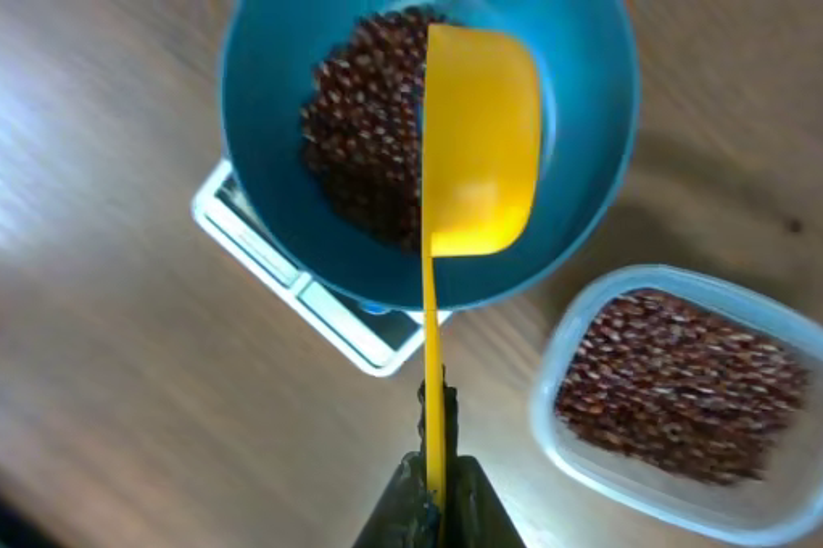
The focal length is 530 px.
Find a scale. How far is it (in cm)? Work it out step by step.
Pixel: (376, 336)
Edges: (200, 188), (408, 356)
Span in pixels = √((408 - 200)² + (356 - 188)²) = 267 px
Real span ≈ 15.6 cm
Depth = focal length × real span / span in pixels = 530 × 15.6 / 267 = 31.0 cm
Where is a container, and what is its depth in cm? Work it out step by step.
Pixel: (754, 513)
Edges: (659, 518), (752, 292)
Span in pixels = √((752 - 659)² + (518 - 292)²) = 244 px
Real span ≈ 12.2 cm
Depth = focal length × real span / span in pixels = 530 × 12.2 / 244 = 26.5 cm
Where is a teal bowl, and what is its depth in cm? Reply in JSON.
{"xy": [285, 33], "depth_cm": 23.2}
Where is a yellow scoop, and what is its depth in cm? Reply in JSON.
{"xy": [482, 102], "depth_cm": 12.4}
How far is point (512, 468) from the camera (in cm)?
34.1
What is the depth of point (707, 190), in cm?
30.8
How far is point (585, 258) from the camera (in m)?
0.32
